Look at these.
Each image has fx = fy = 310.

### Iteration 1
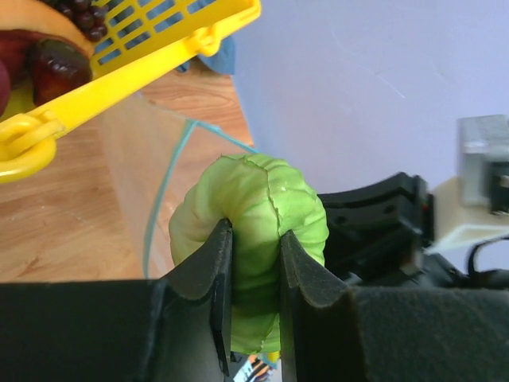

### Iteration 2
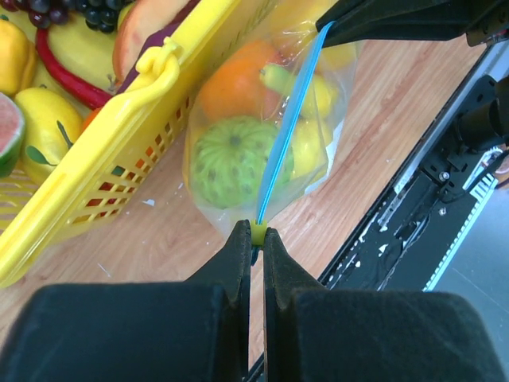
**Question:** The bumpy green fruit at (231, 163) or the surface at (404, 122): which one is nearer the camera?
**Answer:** The bumpy green fruit at (231, 163).

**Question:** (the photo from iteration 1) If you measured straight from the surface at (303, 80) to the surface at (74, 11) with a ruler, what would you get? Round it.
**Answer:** Roughly 48 cm.

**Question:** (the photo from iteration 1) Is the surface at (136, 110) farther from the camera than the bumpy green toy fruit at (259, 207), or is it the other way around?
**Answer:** The surface at (136, 110).

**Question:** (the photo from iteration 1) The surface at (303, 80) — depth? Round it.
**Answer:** Roughly 69 cm.

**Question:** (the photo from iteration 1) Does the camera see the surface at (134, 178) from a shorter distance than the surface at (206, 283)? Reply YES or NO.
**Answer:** NO.

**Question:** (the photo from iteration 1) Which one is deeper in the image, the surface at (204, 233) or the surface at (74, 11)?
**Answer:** The surface at (74, 11).

